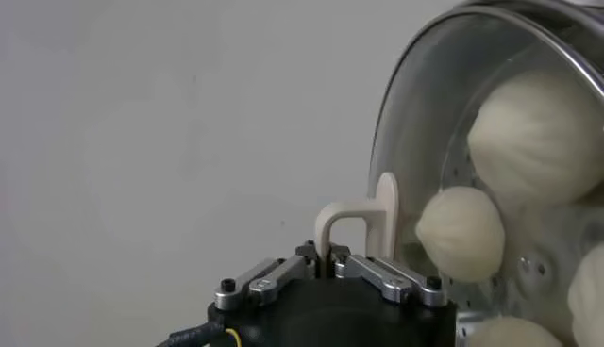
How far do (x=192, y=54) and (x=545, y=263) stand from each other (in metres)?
0.490

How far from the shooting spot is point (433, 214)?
25.1 centimetres

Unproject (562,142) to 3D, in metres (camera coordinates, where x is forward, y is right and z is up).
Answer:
(0.151, 0.127, 0.016)

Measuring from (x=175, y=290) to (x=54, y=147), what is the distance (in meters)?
0.304

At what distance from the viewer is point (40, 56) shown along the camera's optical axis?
47.2cm

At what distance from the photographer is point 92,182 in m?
0.502

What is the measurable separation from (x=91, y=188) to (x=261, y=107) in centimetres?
31.1

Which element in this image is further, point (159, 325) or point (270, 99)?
point (159, 325)

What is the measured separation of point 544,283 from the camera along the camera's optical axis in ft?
0.637

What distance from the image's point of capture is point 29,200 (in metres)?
0.505

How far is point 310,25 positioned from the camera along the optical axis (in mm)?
467

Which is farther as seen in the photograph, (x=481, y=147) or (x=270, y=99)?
(x=270, y=99)

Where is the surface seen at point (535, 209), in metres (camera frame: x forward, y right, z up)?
(0.198, 0.149, -0.022)

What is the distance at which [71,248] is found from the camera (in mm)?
518

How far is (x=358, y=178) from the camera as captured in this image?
507mm

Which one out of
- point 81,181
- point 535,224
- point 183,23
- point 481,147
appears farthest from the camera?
point 81,181

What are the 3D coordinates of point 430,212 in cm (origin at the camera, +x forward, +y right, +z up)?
(25.5, 10.4, -3.0)

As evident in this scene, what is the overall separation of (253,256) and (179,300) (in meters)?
0.151

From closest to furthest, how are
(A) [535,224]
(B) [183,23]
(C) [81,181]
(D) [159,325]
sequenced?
(A) [535,224], (B) [183,23], (C) [81,181], (D) [159,325]

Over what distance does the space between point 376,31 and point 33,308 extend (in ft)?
2.417

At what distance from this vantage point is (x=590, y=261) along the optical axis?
0.408 ft

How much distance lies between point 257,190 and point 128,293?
0.290 metres
